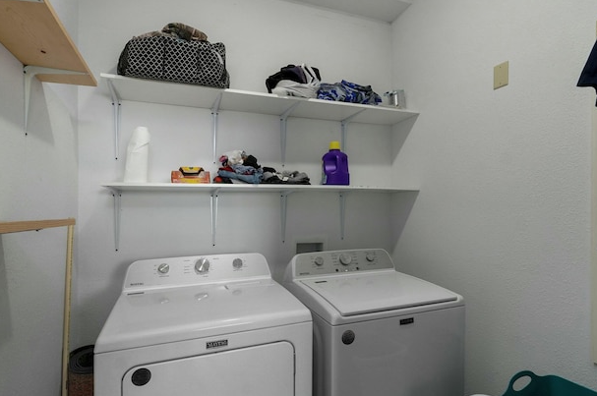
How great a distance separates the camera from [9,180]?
1042mm

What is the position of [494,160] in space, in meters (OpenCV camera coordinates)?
(1.06, -0.20, 1.64)

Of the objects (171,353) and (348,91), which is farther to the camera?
(348,91)

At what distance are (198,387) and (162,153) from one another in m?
1.40

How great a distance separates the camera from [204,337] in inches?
44.1

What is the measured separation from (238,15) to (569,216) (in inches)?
89.2

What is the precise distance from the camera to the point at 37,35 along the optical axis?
37.1 inches

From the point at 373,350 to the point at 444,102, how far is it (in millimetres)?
1572

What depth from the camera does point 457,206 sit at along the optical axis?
6.12 feet

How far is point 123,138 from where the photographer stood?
6.16 ft

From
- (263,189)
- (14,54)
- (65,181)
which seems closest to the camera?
(14,54)

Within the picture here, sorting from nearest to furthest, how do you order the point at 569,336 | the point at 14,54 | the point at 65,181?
the point at 14,54, the point at 569,336, the point at 65,181

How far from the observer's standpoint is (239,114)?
213 centimetres

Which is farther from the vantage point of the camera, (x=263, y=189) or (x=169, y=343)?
(x=263, y=189)

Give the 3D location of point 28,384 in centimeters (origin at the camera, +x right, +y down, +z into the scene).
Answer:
(-106, 73, 117)

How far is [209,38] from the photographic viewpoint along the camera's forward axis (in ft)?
6.78

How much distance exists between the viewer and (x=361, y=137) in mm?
2481

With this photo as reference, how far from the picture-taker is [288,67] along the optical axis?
76.8 inches

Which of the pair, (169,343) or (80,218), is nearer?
(169,343)

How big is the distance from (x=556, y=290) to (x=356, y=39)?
2157mm

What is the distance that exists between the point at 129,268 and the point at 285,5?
2.11 metres

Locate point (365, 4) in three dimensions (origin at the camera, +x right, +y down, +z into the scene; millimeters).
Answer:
(517, -1498, 2338)

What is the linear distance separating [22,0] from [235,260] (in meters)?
1.39
